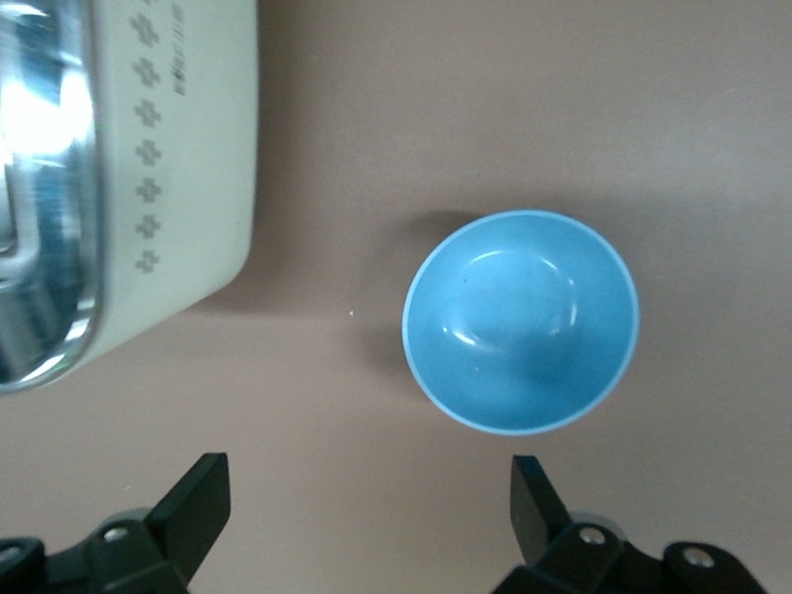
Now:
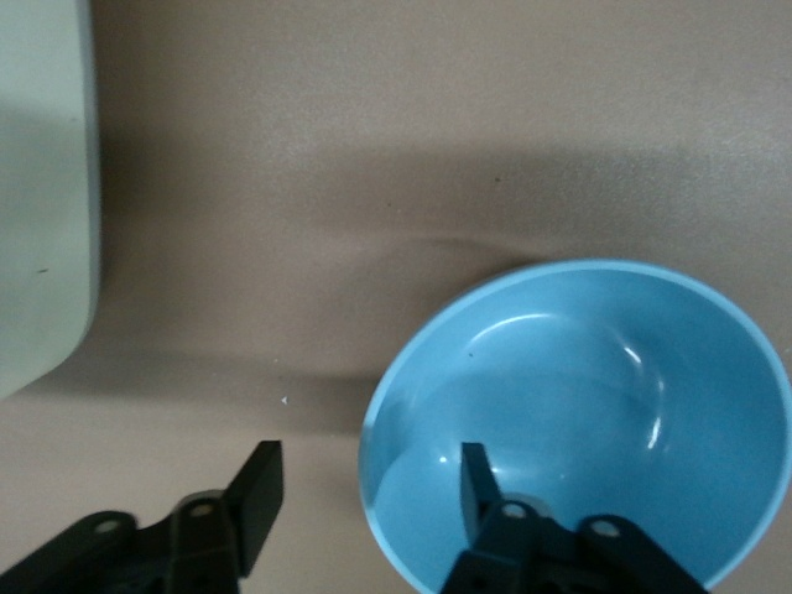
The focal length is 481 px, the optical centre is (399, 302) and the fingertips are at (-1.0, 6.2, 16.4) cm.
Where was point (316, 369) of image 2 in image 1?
[370, 292]
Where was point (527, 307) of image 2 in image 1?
[493, 245]
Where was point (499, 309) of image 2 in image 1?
[476, 245]
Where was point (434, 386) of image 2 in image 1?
[444, 298]
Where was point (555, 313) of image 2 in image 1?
[509, 250]
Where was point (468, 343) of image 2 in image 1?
[461, 270]
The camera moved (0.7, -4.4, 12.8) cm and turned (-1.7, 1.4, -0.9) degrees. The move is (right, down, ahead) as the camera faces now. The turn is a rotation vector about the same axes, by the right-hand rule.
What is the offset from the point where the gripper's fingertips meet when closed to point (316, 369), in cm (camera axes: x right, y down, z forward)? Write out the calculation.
Same point in image 1: (370, 292)
Lens distortion: small
Corrected for the turn = (370, 292) rotated by (1.7, -1.4, 0.9) degrees = (358, 277)
Shift in y = 277 - 369 = -92 px
Pixels from centre = 277 - 302 = -25 px
Depth = (focal length * move down - pixels from centre * move ahead) / shift = (481 * (-4.4) - (-25) * 12.8) / (-92) = (-2116.4 - (-320)) / (-92) = -1796.4 / (-92) = 19.5 cm
Right of the camera = (x - centre x) * depth / focal length = (316 - 399) * 19.5 / 481 = -3.4 cm
Down from the camera = (y - centre y) * depth / focal length = (369 - 302) * 19.5 / 481 = 2.7 cm
From the fingertips = (right, down, depth) - fingertips = (-3.4, 2.7, 19.5) - (-1.0, 6.2, 16.4) = (-2.4, -3.5, 3.1) cm
Between the fingers? no
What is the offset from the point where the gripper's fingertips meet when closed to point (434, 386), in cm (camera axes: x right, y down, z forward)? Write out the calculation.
Same point in image 1: (444, 298)
Lens distortion: small
Corrected for the turn = (444, 298) rotated by (1.7, -1.4, 0.9) degrees = (432, 284)
Shift in y = 284 - 386 = -102 px
Pixels from centre = 284 - 302 = -18 px
Depth = (focal length * move down - pixels from centre * move ahead) / shift = (481 * (-4.4) - (-18) * 12.8) / (-102) = (-2116.4 - (-230.4)) / (-102) = -1886 / (-102) = 18.5 cm
Right of the camera = (x - centre x) * depth / focal length = (434 - 399) * 18.5 / 481 = 1.3 cm
Down from the camera = (y - centre y) * depth / focal length = (386 - 302) * 18.5 / 481 = 3.2 cm
From the fingertips = (right, down, depth) - fingertips = (1.3, 3.2, 18.5) - (-1.0, 6.2, 16.4) = (2.3, -3.0, 2.1) cm
Between the fingers? no
